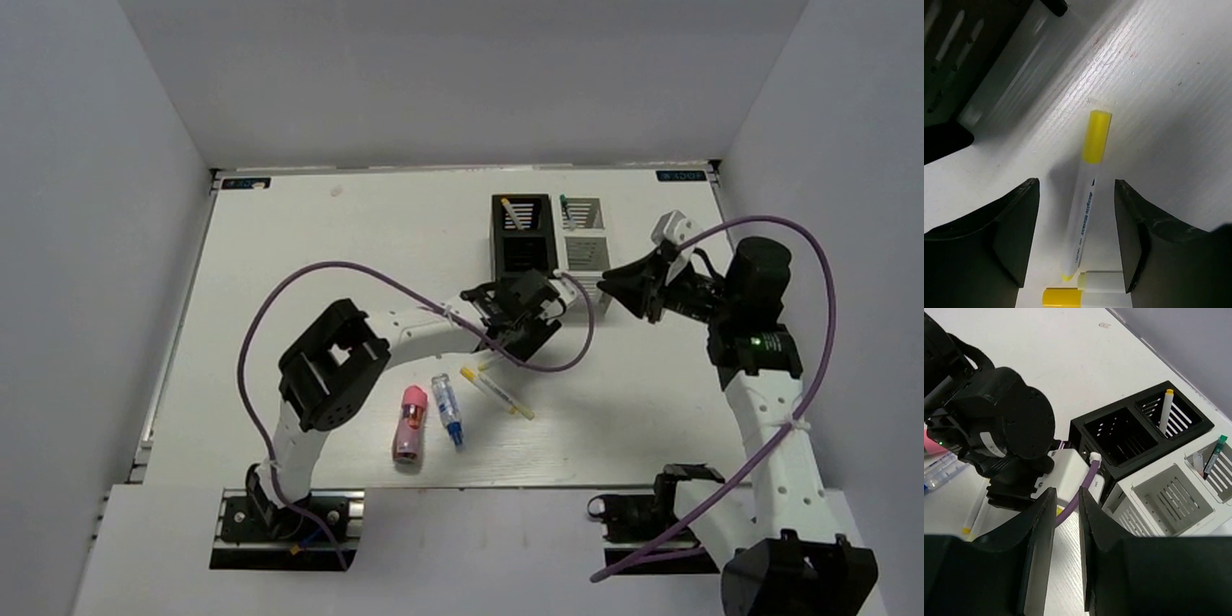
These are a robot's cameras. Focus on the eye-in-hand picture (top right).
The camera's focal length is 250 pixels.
the yellow cap seen at [1096, 137] sideways distance from gripper = Right: 13 millimetres.
fingertips to the yellow cap seen at [1096, 137] along approach axis = 23 millimetres.
